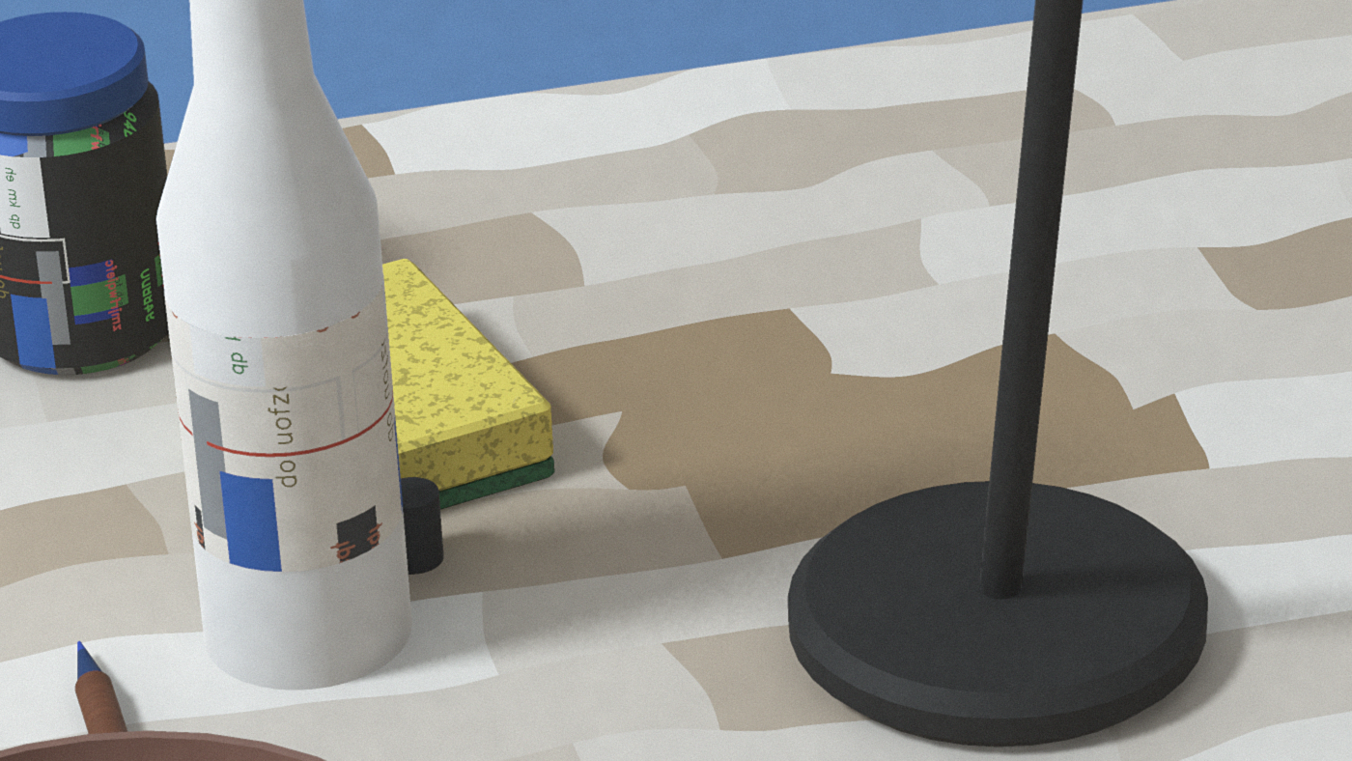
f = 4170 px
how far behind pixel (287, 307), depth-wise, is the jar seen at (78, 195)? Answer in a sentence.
The jar seen at (78, 195) sits 0.18 meters further back.
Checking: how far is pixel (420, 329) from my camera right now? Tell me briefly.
Approximately 1.30 meters.
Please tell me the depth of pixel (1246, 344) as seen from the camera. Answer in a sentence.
Its depth is about 1.33 meters.
